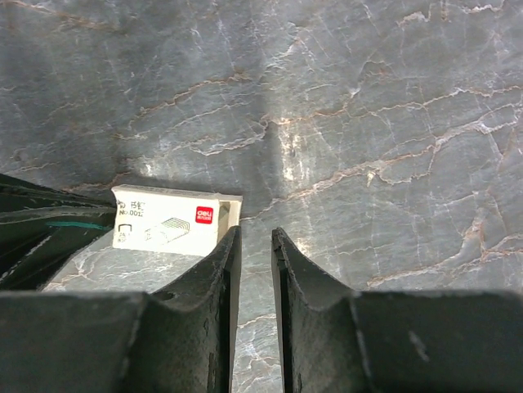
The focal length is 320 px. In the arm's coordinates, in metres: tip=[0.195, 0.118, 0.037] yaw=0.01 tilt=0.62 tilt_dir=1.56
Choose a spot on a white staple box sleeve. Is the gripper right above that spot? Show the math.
White staple box sleeve: pixel (158, 220)
Spot straight below the gripper: (254, 215)
Gap right in the image ≈ -0.049 m
Gap up in the image ≈ 0.002 m
Image right, in the arm's axes = (cos(yaw), sin(yaw)) = (cos(0.01), sin(0.01)) = (1.000, 0.010)
Image up, in the arm's axes = (-sin(yaw), cos(yaw)) = (-0.010, 1.000)
Move = gap right × image right + gap up × image up = -0.049 × (1.000, 0.010) + 0.002 × (-0.010, 1.000) = (-0.049, 0.002) m
Target = tip + move = (0.195, 0.118) + (-0.049, 0.002) = (0.146, 0.120) m
Length of the move = √((-0.049)² + 0.002²) = 0.049 m
Lined up (within 0.02 m)? 0.049 ≥ 0.02, so no
